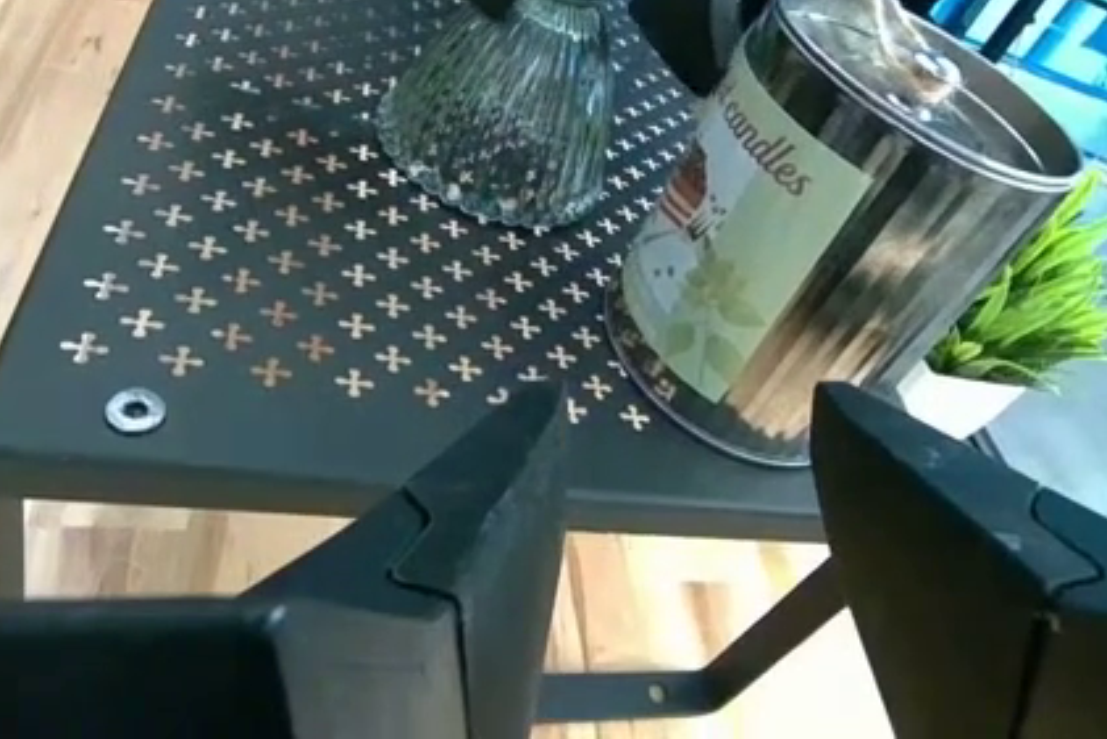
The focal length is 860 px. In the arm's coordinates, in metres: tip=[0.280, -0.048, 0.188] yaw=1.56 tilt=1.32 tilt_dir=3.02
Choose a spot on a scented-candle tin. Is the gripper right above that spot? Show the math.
Scented-candle tin: at (819, 240)
Going straight down, the gripper lands at: (534, 665)
Gap right in the picture ≈ 0.032 m
Gap up in the picture ≈ 0.063 m
Picture right, in the arm's axes = (cos(yaw), sin(yaw)) = (cos(1.56), sin(1.56)) = (0.011, 1.000)
Picture up, in the arm's axes = (-sin(yaw), cos(yaw)) = (-1.000, 0.011)
Move = gap right × picture right + gap up × picture up = 0.032 × (0.011, 1.000) + 0.063 × (-1.000, 0.011) = (-0.063, 0.033) m
New position = tip + move = (0.280, -0.048) + (-0.063, 0.033) = (0.217, -0.015) m
Length of the move = √((-0.063)² + 0.033²) = 0.071 m
Lined up (within 0.02 m)? 0.071 ≥ 0.02, so no
